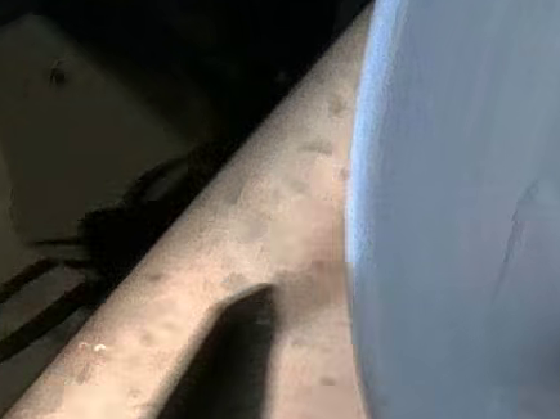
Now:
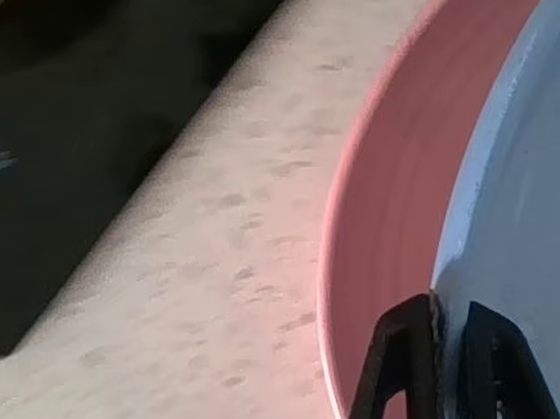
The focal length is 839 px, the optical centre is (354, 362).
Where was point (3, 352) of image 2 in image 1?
out of view
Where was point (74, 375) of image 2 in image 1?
out of view
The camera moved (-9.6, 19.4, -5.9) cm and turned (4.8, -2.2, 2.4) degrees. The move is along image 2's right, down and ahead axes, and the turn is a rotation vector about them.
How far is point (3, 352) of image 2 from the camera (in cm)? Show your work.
Match in image 1: out of view, so can't triangulate
Estimated depth ~ 21.9 cm
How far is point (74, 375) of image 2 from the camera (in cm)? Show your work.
Match in image 1: out of view, so can't triangulate
Estimated depth ~ 22.7 cm
